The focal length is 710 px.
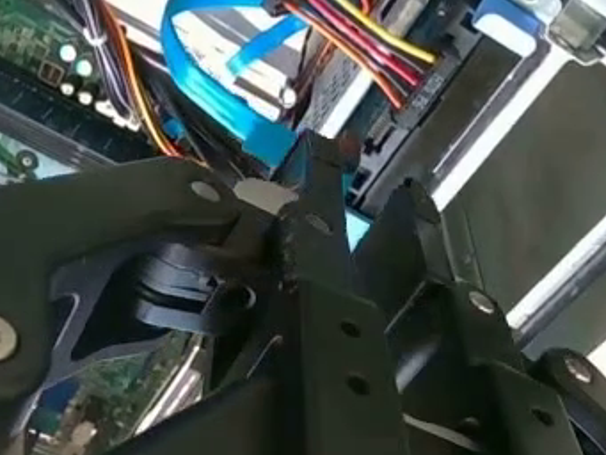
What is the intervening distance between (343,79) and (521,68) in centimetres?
5.3

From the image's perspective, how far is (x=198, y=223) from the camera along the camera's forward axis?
0.107m

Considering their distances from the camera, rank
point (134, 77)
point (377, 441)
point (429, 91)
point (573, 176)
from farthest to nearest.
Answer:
point (134, 77)
point (573, 176)
point (429, 91)
point (377, 441)

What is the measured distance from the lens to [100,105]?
343 mm

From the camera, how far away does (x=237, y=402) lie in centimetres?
8.3

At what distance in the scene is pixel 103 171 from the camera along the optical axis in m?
0.107

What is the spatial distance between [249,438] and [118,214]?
3.9cm

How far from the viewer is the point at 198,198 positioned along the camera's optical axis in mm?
113

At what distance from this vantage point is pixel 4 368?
0.228ft

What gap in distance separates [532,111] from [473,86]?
5.78 inches

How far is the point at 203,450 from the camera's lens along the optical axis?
75mm

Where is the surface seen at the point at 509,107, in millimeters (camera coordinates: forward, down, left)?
(196, -33, -57)

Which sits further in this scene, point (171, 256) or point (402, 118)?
point (402, 118)

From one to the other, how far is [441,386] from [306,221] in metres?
0.034

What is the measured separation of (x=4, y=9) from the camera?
33.2 centimetres

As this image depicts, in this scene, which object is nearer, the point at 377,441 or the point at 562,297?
the point at 377,441

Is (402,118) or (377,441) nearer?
(377,441)

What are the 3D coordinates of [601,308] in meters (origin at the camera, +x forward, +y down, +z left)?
(0.207, 0.024, -0.089)

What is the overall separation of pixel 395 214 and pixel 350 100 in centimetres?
6.3

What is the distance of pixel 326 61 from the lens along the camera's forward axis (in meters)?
0.259

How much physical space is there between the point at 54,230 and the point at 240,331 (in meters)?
0.036

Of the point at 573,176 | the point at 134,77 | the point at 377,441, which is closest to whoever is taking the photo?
the point at 377,441

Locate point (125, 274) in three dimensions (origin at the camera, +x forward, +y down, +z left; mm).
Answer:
(106, 7, 27)
